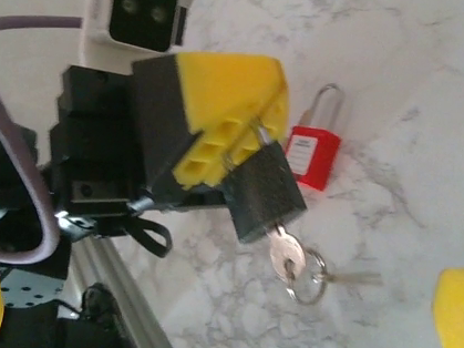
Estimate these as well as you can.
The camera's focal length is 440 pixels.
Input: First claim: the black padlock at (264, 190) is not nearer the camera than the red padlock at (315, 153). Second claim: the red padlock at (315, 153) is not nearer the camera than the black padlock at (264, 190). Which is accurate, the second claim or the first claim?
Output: the second claim
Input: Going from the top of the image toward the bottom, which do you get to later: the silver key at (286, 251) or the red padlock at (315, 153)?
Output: the silver key
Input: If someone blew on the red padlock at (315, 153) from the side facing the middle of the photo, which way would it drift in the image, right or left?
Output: right
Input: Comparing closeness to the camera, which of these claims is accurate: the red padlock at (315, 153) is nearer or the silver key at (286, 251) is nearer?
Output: the silver key is nearer
